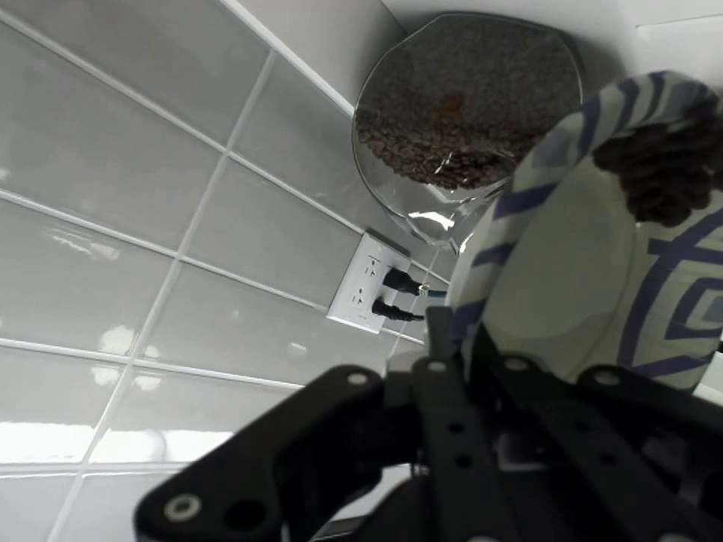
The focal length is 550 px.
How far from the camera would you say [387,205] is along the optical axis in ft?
1.64

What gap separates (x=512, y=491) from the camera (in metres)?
0.09

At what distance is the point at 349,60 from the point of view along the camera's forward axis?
21.17 inches

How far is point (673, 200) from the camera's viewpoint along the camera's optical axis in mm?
166

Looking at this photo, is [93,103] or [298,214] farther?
[298,214]

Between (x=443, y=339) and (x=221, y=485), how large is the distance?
0.07 meters

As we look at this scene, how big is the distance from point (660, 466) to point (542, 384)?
0.03 meters

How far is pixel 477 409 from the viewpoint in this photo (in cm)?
10.4

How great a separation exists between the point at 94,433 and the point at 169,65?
32.2 cm

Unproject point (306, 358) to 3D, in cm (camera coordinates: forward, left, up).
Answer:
(66.3, 6.7, -10.6)

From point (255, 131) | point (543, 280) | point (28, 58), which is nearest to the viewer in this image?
point (543, 280)

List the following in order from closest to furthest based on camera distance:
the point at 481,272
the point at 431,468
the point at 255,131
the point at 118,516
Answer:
the point at 431,468 < the point at 481,272 < the point at 255,131 < the point at 118,516

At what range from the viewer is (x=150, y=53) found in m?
0.41

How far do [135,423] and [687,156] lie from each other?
503mm

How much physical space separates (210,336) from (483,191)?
29.4 cm

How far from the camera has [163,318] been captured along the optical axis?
19.52 inches

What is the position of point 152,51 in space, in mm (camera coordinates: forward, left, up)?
(408, 155, 163)

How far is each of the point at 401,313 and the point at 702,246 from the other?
1.828 feet

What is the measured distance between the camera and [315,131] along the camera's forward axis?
0.55 metres

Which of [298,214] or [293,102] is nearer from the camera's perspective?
[293,102]

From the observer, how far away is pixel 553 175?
124 mm

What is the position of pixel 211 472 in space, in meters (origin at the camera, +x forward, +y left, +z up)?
(0.092, 0.025, -0.034)

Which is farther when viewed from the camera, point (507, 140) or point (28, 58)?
point (507, 140)
